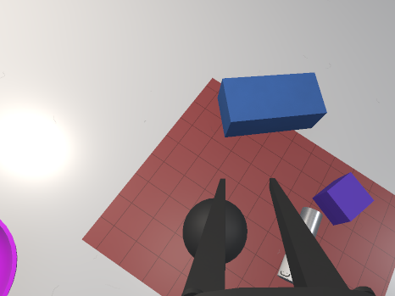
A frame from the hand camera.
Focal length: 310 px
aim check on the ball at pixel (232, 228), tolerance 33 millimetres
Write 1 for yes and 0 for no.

0

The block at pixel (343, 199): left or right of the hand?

With the gripper as reference, the block at pixel (343, 199) sits to the right.

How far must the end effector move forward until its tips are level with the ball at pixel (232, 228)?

Along where the gripper points, the separation between its tips and the ball at pixel (232, 228) is 7 centimetres.

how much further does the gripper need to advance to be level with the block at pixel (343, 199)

The approach depth from the fingertips to the block at pixel (343, 199) is about 12 centimetres.

